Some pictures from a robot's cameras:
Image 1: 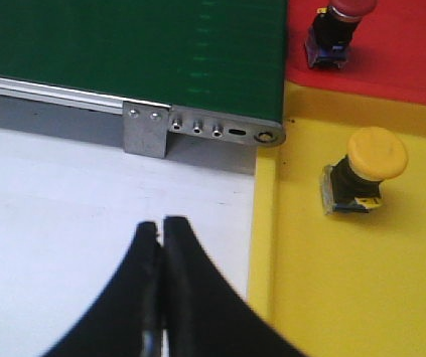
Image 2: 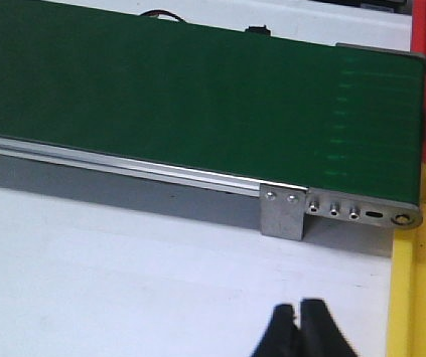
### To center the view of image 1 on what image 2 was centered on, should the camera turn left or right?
left

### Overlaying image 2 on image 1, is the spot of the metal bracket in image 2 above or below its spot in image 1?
below

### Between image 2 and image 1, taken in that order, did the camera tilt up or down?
down

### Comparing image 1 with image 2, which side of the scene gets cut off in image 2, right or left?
right

